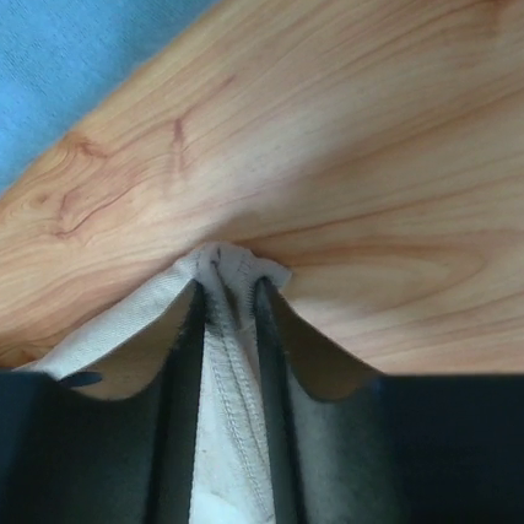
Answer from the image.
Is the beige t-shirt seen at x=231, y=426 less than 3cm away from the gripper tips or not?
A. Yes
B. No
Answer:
B
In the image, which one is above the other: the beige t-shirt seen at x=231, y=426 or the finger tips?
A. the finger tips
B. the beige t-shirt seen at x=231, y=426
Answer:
A
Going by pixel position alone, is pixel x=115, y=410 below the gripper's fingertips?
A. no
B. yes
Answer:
B
